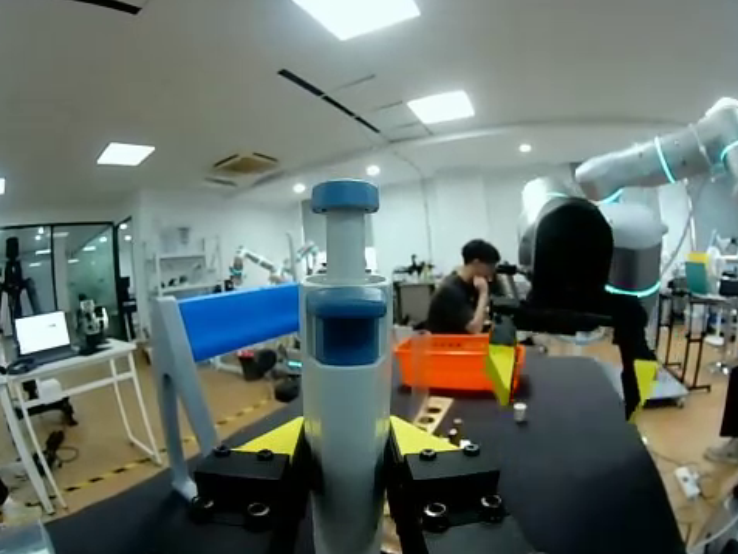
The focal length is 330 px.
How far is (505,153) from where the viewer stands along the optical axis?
437.7 centimetres

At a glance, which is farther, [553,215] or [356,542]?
[553,215]

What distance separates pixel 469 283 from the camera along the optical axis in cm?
200.0

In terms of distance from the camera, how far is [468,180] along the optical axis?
5190 millimetres

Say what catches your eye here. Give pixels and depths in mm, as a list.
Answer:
- pipette (347,421): 84 mm

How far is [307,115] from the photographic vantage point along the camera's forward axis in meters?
3.035

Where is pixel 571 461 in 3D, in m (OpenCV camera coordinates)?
(0.295, 0.253, 0.346)

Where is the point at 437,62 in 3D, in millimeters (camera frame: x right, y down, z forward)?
(582, -1747, 2228)

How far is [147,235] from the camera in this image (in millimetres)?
3969

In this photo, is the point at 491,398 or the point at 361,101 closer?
the point at 491,398

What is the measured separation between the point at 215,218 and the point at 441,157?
12.277 feet

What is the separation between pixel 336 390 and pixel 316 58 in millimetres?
2640

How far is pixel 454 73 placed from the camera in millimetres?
2401

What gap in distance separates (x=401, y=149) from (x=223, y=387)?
356.2 centimetres

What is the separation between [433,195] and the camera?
556.4 cm

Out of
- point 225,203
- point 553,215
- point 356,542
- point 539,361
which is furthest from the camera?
point 225,203

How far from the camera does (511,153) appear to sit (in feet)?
14.331

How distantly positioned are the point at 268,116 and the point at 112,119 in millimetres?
1579
